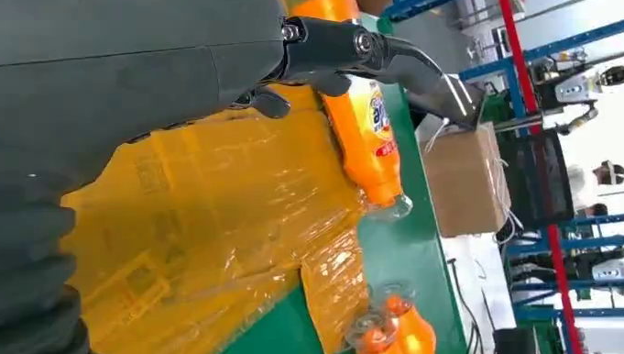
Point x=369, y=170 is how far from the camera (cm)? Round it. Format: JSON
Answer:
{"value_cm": 51}
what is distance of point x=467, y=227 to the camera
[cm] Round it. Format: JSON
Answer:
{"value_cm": 80}
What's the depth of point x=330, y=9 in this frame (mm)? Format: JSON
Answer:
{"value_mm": 451}
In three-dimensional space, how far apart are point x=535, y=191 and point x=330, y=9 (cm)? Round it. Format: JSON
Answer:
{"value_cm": 181}
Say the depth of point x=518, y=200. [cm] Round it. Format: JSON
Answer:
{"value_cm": 191}
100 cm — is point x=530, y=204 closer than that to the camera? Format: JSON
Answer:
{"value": false}
